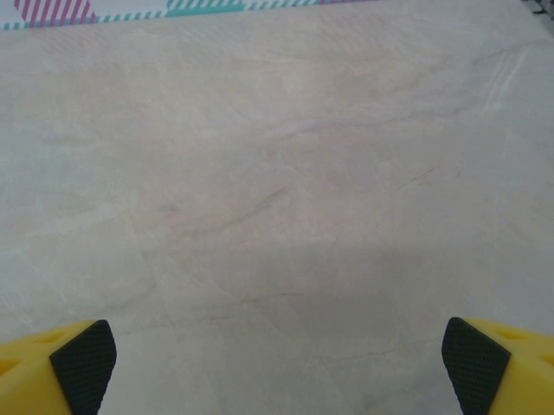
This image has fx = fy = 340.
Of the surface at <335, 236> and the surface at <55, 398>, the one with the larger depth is the surface at <335, 236>.
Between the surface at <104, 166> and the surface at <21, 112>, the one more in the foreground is the surface at <104, 166>.
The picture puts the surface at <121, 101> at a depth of 281 millimetres.
